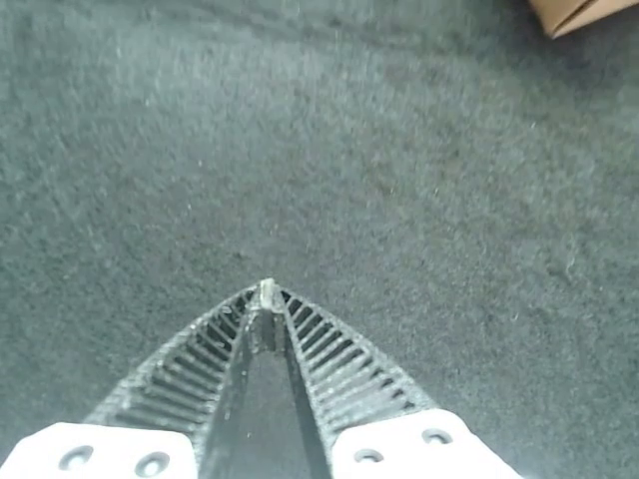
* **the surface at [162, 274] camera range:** 16.1 centimeters.
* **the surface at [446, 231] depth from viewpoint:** 17.6 centimeters.
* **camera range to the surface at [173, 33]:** 17.4 centimeters.
